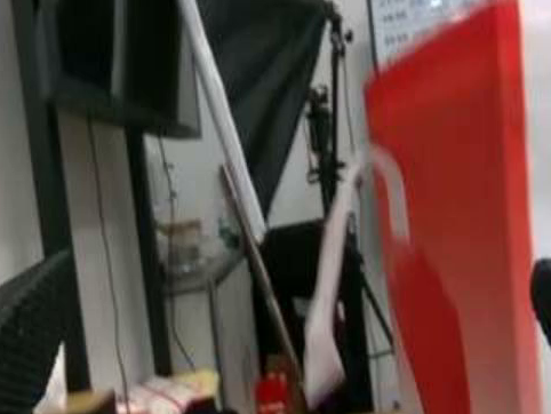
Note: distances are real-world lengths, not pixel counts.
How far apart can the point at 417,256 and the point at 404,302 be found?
37 mm

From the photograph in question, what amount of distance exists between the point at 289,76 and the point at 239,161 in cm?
22.4

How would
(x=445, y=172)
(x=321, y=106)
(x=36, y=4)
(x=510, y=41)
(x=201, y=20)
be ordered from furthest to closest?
(x=321, y=106) > (x=201, y=20) > (x=36, y=4) > (x=445, y=172) > (x=510, y=41)

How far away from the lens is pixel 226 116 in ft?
4.17

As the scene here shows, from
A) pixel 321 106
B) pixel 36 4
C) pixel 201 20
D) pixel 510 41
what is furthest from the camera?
pixel 321 106

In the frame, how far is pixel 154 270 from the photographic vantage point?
1473 millimetres

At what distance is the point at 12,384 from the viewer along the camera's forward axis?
0.09 m

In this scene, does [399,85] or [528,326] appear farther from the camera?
[399,85]

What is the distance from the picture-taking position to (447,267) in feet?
0.81

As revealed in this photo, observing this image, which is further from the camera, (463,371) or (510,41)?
(463,371)

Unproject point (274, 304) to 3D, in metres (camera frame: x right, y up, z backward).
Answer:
(-0.008, -0.356, -2.670)

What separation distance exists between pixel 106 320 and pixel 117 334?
0.06 meters

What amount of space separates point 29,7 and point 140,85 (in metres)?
0.26

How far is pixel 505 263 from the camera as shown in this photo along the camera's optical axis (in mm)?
203

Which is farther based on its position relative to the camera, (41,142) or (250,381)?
(250,381)

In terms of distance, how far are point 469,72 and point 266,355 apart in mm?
2726

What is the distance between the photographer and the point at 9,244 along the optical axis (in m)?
0.93

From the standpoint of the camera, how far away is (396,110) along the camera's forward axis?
0.893ft

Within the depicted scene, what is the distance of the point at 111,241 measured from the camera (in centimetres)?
125.5

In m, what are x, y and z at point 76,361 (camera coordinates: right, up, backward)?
(-0.350, -0.204, -0.949)

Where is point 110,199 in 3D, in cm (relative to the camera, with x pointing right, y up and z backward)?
(-38.5, 1.2, -127.9)

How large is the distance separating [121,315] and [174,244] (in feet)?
2.22

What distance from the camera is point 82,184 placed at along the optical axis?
1.13 metres
